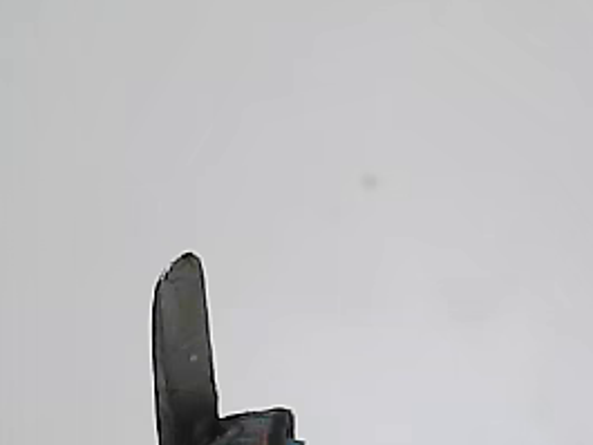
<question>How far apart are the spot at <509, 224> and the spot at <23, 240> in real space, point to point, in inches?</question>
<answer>3.8</answer>
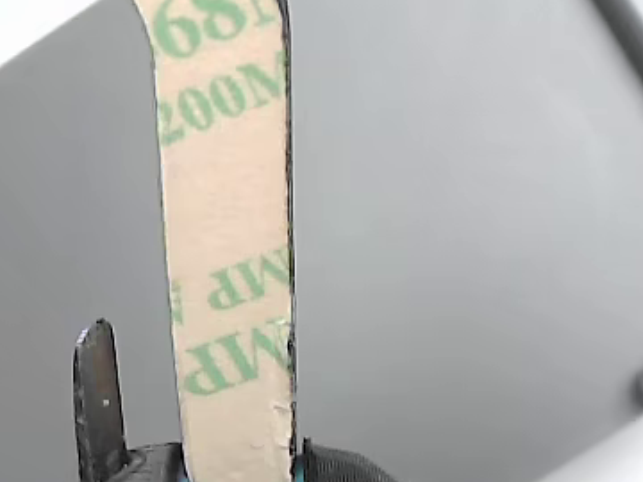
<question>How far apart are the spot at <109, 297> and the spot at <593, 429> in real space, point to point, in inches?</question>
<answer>4.4</answer>
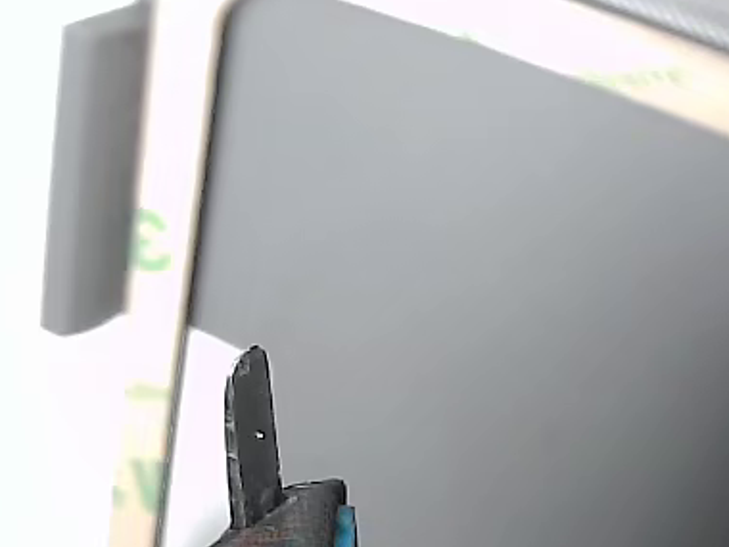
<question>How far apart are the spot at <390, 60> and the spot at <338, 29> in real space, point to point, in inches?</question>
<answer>0.4</answer>
